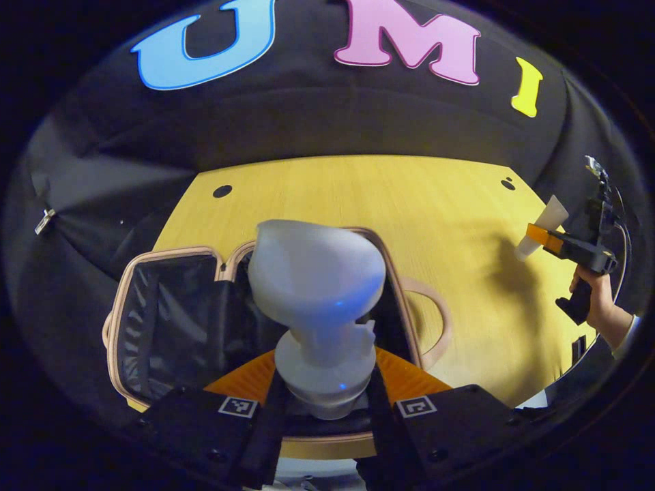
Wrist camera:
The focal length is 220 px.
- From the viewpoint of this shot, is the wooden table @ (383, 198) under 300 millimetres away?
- nope
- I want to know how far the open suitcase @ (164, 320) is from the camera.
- about 24.7 centimetres
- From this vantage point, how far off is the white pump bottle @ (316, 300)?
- about 6.1 centimetres
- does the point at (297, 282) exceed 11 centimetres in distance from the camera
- nope
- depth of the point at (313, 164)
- about 56.8 centimetres
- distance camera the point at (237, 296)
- about 26.8 centimetres
